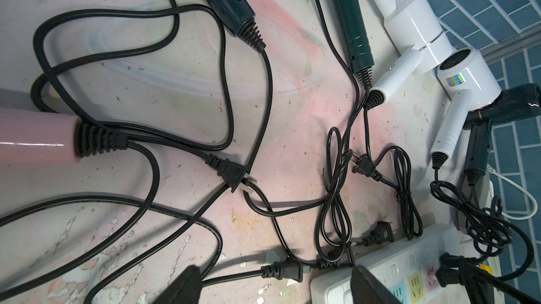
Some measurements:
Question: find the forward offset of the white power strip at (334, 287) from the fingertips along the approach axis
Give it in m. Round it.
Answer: 0.07m from the fingertips.

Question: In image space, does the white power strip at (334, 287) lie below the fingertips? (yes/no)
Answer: Yes.

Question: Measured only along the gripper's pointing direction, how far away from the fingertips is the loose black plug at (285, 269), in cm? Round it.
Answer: Estimated 7cm.

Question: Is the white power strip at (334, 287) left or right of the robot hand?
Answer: Going by the photo, right.

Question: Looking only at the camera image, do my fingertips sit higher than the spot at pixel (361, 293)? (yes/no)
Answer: Yes.

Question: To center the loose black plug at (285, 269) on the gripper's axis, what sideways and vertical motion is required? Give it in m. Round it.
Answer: Move 0.01m right and 0.10m down.

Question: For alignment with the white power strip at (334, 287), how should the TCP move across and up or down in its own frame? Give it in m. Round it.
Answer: The gripper should go 0.06m right and 0.13m down.

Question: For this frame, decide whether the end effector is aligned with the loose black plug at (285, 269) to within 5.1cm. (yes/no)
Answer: no

